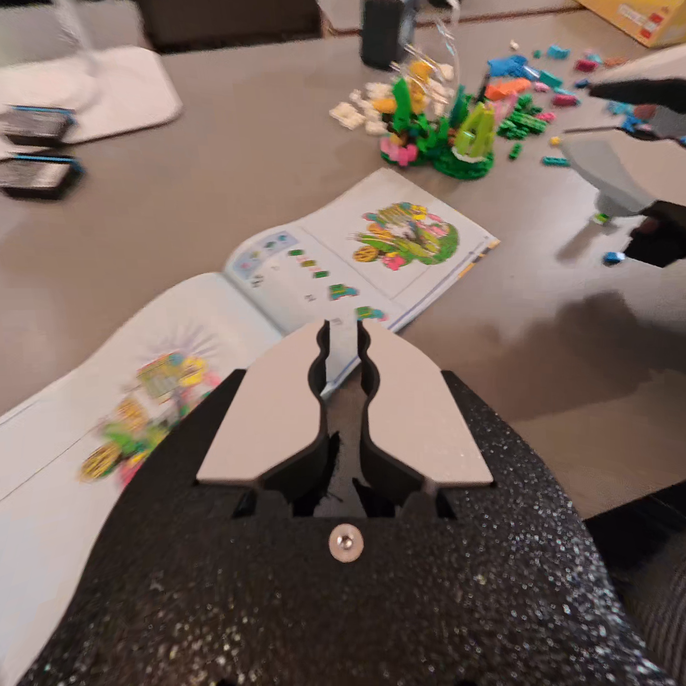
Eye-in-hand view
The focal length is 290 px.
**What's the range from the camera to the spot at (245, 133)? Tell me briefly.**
Roughly 29.8 centimetres.

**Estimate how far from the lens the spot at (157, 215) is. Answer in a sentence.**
Its depth is about 24.6 centimetres.

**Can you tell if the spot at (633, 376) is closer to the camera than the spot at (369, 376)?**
no

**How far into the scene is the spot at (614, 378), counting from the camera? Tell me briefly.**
About 19.4 centimetres from the camera.

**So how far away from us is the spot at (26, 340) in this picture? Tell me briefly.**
19.5 centimetres or so.

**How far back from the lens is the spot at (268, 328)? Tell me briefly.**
19.3 centimetres, roughly.

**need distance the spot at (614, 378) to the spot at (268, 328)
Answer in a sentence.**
I get 23.5 centimetres.

